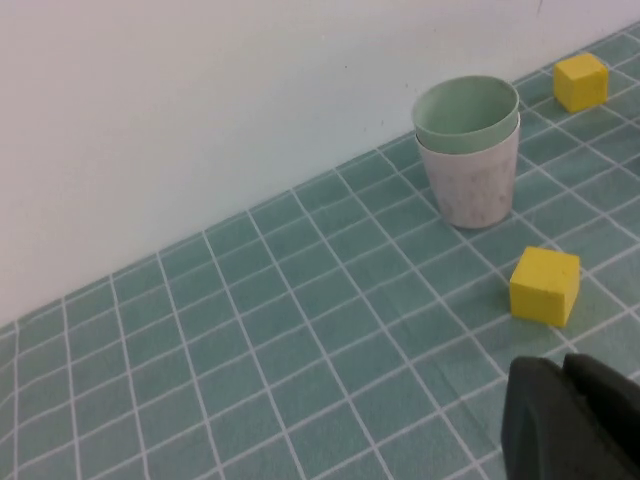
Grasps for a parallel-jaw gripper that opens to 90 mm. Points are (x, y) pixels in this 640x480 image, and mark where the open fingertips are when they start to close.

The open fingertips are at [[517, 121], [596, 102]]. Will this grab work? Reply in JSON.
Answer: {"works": false, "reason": "finger_hits_object"}

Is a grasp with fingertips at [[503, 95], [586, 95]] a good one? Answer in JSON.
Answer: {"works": false, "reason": "finger_hits_object"}

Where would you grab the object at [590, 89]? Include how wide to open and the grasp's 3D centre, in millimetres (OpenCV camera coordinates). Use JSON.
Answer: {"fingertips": [[546, 103], [614, 81]], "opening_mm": 70, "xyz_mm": [261, -155, 619]}

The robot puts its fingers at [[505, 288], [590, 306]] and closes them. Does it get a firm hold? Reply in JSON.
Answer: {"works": true}

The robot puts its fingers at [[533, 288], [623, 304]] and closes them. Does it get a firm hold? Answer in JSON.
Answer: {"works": false, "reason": "finger_hits_object"}

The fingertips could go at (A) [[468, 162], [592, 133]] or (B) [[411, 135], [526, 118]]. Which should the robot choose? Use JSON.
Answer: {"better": "B", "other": "finger_hits_object"}

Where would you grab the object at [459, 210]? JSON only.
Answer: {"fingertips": [[410, 143], [526, 123]]}

